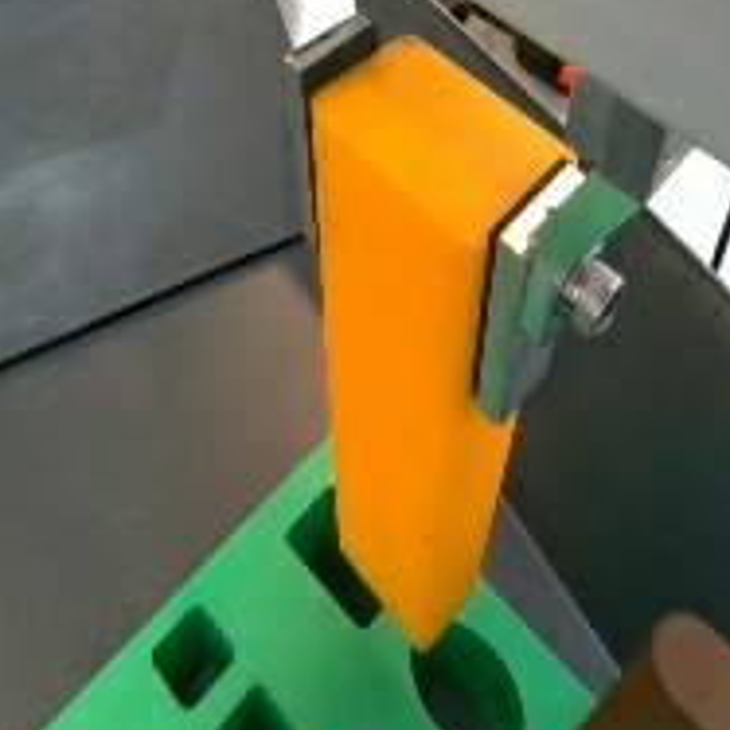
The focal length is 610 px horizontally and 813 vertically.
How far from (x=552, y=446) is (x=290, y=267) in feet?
0.716

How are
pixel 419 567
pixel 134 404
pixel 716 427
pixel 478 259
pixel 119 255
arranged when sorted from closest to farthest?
pixel 478 259
pixel 419 567
pixel 716 427
pixel 134 404
pixel 119 255

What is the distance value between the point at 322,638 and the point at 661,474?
17.5 centimetres

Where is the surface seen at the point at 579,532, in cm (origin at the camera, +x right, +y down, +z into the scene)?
(12.0, 7.0, 33.0)

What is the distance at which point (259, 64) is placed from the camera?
0.458 metres

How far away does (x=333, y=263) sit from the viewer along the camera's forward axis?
0.149 meters

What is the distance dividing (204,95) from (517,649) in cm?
34.5

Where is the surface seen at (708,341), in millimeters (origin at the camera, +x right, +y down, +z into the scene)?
(156, -8, 269)

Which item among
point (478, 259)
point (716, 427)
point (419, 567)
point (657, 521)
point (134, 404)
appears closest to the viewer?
point (478, 259)

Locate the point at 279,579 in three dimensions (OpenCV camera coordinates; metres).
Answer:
(-0.039, 0.074, 0.277)

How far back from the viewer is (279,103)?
1.521 ft

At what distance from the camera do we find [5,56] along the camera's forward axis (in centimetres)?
38.8

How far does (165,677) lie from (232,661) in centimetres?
3.1

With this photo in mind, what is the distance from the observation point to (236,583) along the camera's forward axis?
27.4 centimetres

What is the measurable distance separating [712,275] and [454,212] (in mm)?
205

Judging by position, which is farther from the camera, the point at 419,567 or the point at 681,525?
the point at 681,525

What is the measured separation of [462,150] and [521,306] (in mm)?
27

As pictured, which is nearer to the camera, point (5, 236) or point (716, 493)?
point (716, 493)

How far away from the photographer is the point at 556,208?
107mm

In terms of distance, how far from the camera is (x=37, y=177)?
39.2 cm

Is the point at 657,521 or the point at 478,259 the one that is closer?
the point at 478,259

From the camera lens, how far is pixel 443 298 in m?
0.123

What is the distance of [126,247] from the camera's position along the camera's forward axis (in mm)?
414
